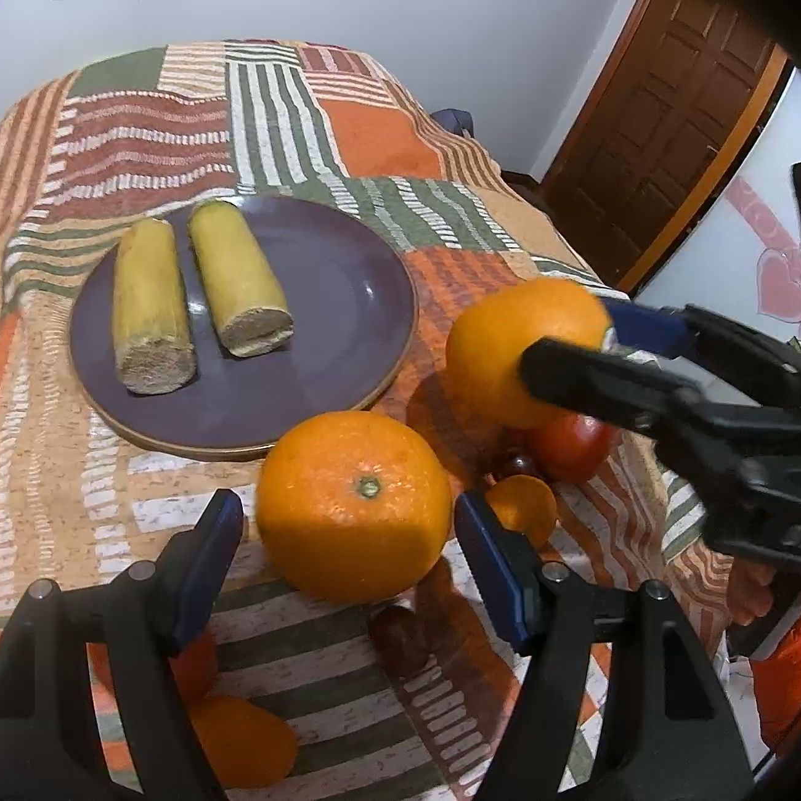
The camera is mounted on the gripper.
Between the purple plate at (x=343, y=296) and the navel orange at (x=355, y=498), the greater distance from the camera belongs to the purple plate.
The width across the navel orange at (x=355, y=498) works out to 6 cm.
